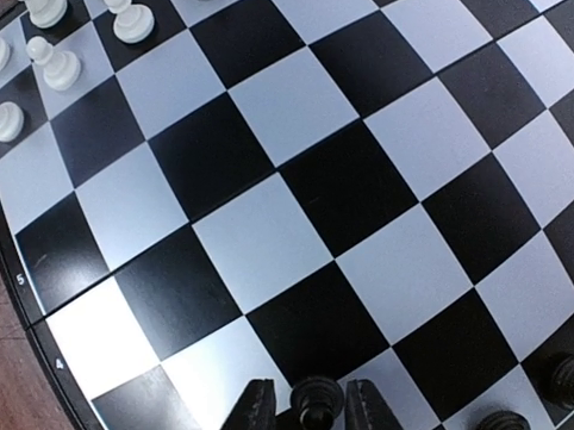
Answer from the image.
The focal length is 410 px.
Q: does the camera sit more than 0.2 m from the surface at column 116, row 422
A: Nope
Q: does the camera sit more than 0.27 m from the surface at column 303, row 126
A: Nope
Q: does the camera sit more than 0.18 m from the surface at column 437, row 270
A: Nope
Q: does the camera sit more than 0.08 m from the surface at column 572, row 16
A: Yep
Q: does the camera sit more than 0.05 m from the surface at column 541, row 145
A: Yep
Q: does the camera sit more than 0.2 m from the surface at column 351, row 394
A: Nope
